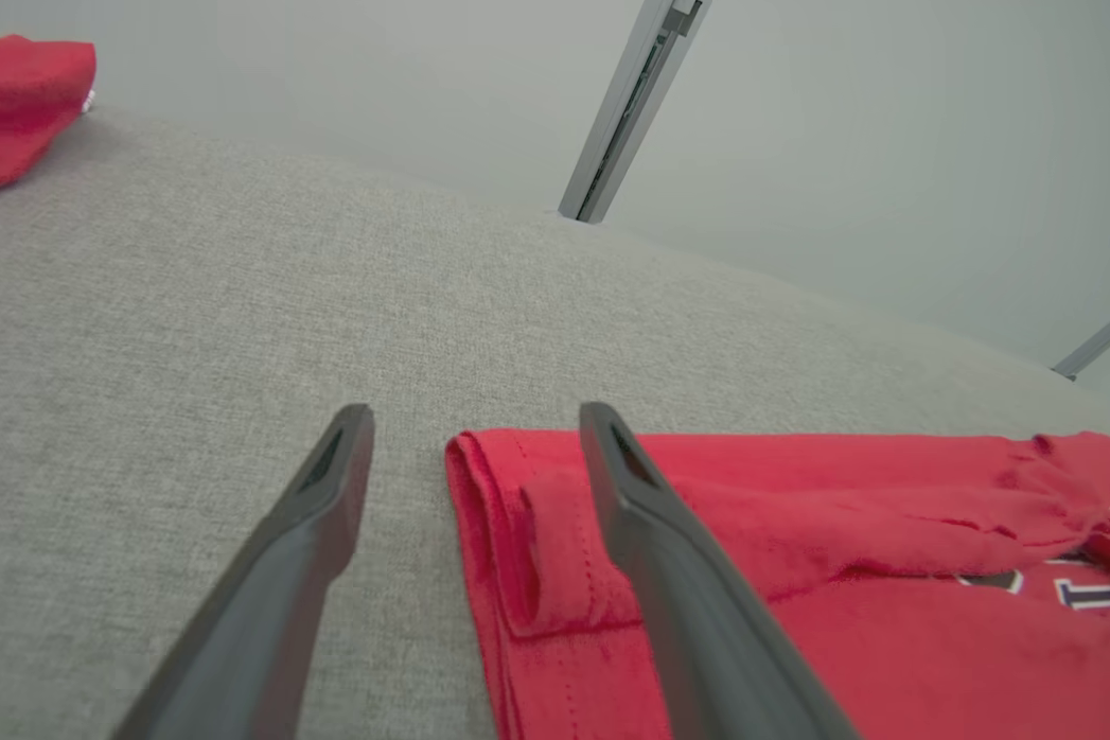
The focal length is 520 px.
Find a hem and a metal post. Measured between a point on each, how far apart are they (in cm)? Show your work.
Hem: at (509, 528), depth ~ 12.7 cm
Metal post: at (631, 94), depth ~ 61.6 cm
Offset in the image plane ~ 41.6 cm
Depth offset = 61.6 - 12.7 = 48.9 cm
Straight-line distance = sqrt(offset in the image plane**2 + depth offset**2) = sqrt(41.6**2 + 48.9**2) = 64.2 cm
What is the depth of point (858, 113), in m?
0.63
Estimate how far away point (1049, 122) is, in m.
0.64
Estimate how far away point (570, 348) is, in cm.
22.0
